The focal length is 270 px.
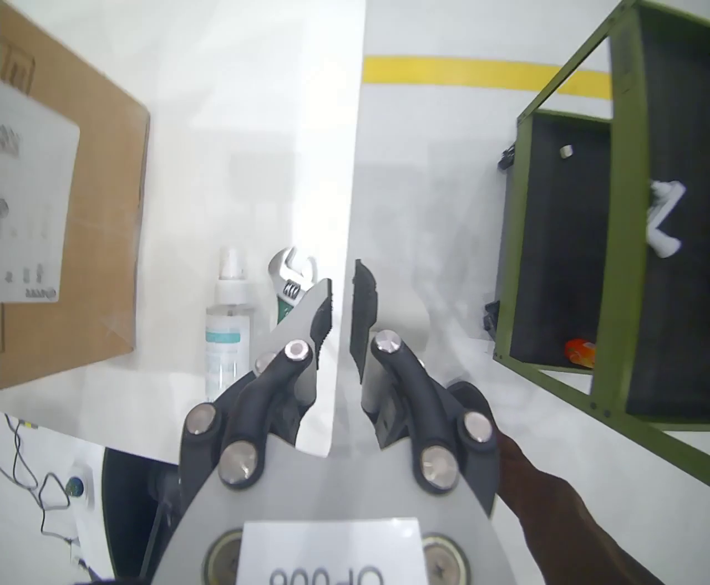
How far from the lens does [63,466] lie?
56.0cm

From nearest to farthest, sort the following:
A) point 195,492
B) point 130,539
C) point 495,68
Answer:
point 195,492 < point 130,539 < point 495,68

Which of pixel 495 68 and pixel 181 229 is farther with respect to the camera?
pixel 495 68

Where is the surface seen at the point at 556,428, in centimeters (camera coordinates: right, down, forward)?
(65.8, 43.5, 75.5)

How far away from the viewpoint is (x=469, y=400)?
2.435 ft

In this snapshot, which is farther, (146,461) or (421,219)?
(421,219)

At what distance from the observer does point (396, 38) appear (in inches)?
31.67

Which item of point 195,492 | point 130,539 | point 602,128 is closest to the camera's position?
point 195,492

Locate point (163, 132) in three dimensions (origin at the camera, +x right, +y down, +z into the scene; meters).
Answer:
(-0.168, -0.146, 0.247)

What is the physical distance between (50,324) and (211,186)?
157mm

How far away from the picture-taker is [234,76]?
23.7 cm

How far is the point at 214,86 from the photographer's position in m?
0.24

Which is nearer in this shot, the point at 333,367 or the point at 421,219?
the point at 333,367

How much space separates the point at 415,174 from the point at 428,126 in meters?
0.16

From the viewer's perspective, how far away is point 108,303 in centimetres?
22.1

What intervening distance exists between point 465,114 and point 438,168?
19.3 cm

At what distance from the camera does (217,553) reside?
46 millimetres

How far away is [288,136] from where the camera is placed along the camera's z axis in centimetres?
23.1

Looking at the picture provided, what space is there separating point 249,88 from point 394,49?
85.0 centimetres

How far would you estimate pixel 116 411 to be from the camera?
256 mm

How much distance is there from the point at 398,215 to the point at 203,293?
0.67 metres

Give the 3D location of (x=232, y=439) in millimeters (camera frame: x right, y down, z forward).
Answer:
(-25, 36, 62)

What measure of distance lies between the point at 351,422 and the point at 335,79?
2.740ft
